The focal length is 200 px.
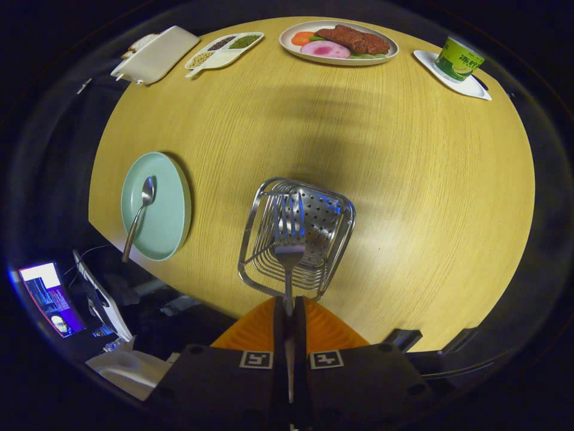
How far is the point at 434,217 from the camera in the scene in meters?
0.195

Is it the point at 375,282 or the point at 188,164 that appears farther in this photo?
the point at 188,164

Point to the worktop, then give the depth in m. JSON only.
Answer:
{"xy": [412, 180], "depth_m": 0.200}

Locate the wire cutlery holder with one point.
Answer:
(320,227)

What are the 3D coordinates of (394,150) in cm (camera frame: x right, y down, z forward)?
(13.1, -9.3, 20.3)

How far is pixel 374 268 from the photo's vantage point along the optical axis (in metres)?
0.220

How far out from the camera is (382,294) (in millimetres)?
219

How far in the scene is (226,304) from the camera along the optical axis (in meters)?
0.282

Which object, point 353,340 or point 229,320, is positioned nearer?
point 353,340

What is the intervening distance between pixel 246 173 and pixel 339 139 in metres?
0.131

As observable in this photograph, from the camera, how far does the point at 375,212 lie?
216mm

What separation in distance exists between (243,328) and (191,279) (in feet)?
0.850

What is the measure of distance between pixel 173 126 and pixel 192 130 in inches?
2.41

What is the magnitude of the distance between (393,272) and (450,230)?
0.338ft

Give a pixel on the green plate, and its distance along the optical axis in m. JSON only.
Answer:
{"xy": [168, 209], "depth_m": 0.291}

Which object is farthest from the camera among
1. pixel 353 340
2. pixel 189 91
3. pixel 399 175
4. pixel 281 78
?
pixel 189 91

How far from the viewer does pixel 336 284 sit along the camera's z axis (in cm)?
23.3

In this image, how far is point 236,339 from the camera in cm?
7.8

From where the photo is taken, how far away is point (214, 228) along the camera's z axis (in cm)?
27.3

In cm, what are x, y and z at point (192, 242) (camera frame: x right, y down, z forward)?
(-15.2, 4.9, 28.7)
